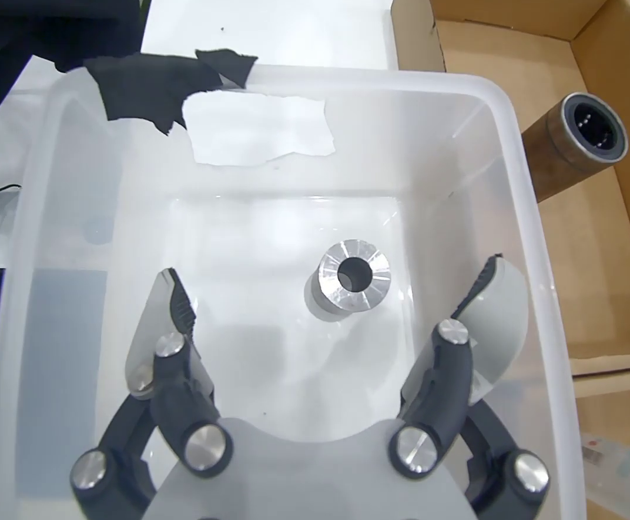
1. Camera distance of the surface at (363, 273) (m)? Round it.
0.15 m
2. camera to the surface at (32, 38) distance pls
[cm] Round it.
32 cm
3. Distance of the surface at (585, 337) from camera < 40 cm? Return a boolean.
true
